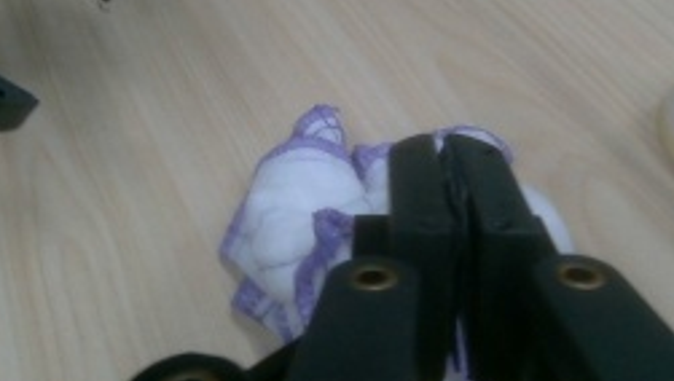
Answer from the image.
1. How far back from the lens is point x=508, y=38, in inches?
11 in, roughly.
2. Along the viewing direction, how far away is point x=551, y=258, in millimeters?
Somewhere near 72 mm.
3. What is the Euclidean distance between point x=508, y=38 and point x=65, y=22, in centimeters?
I get 22 cm.
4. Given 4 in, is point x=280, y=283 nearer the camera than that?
no
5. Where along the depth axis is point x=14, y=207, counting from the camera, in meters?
About 0.24 m from the camera.
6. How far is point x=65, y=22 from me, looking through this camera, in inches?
Point x=65, y=22 sits about 11 in away.
